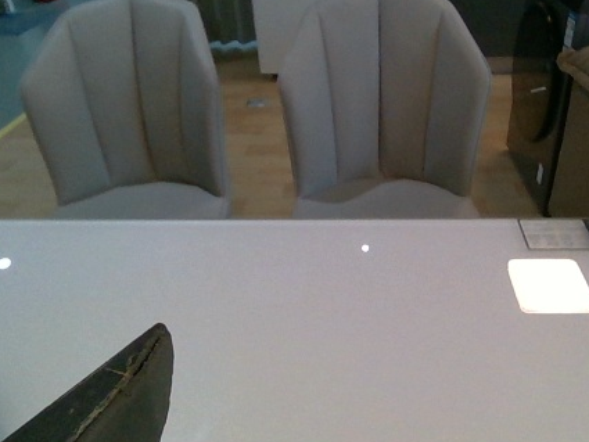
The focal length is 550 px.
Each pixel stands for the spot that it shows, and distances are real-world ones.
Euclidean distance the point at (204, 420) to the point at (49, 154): 36.7in.
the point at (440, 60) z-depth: 44.5in.
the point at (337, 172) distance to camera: 52.2in.
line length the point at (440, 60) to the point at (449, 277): 24.7in.
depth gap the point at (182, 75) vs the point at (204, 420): 27.1in.
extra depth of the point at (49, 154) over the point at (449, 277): 23.4in.
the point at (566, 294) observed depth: 24.5in.
